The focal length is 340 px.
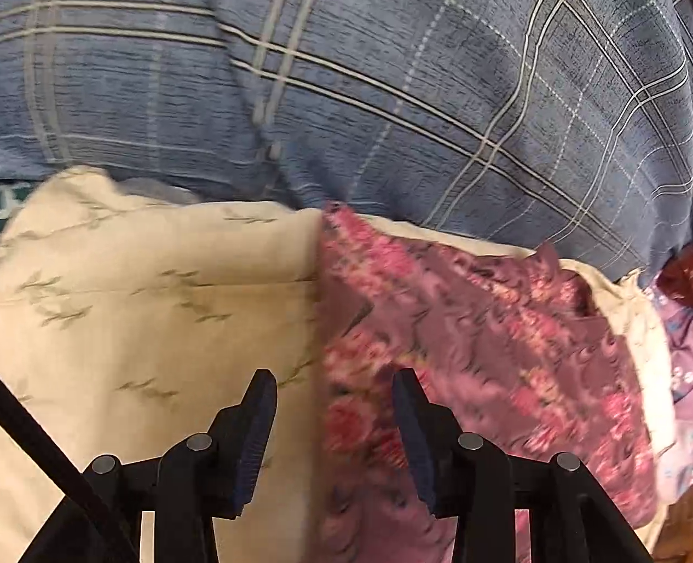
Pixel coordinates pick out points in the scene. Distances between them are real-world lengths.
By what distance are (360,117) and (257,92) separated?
58mm

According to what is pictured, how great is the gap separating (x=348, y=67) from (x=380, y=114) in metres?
0.033

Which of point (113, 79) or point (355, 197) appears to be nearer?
point (113, 79)

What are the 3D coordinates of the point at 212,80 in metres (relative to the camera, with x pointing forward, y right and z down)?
(0.139, -0.066, -0.101)

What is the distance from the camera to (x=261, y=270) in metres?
0.168

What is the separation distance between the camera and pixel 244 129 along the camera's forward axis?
6.40 inches

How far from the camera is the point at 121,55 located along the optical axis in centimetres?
11.3

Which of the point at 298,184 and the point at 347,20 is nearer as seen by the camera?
the point at 347,20

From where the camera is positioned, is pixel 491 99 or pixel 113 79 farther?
pixel 491 99

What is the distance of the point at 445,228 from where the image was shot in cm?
23.9

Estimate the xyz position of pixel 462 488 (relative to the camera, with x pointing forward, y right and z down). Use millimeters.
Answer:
(69, 29, 51)

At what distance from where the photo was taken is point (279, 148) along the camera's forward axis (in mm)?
175

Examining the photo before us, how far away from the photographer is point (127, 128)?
0.464ft

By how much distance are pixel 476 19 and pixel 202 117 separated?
16.4 cm

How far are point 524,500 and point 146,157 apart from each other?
22.2 centimetres

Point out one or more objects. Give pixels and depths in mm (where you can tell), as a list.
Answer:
- bulky blue plaid pillow (330, 81): 154 mm
- pink cloth (483, 355)
- cream sheet (138, 328): 125 mm
- black cable (1, 399)

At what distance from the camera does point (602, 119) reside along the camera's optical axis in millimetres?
196

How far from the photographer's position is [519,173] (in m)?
0.216
